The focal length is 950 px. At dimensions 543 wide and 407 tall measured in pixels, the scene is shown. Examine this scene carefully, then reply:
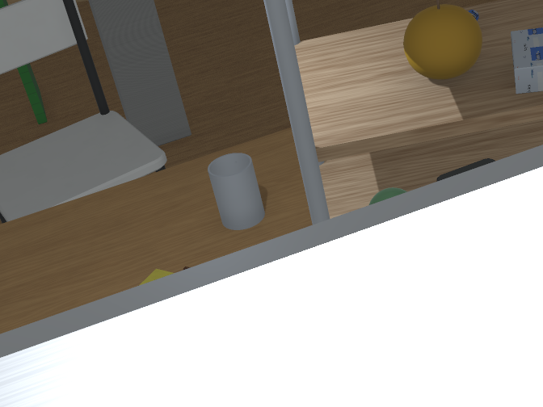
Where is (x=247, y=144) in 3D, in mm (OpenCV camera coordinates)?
(-41, -101, 1637)

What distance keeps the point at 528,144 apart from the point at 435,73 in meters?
0.25

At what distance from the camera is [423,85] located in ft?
3.09

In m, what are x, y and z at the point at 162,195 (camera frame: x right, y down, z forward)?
(-0.179, -0.013, 1.550)

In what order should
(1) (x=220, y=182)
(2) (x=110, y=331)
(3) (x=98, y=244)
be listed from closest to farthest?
(2) (x=110, y=331) < (1) (x=220, y=182) < (3) (x=98, y=244)

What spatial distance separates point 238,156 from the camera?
4.658 feet

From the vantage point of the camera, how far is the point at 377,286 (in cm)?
52.3

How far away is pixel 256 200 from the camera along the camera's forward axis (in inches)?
55.44

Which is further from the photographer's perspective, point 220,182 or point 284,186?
point 284,186

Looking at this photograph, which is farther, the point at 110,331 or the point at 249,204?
the point at 249,204

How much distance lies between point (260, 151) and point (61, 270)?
0.40m

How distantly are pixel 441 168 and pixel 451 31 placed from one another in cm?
25.0

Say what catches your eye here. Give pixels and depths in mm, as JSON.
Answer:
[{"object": "mug", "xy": [236, 190], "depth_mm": 1381}]

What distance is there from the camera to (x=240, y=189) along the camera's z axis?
4.533 ft

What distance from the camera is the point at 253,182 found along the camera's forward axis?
1.40 meters

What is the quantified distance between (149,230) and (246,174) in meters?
0.20

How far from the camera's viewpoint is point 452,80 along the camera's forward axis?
0.94 m

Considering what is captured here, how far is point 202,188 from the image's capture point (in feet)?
5.06
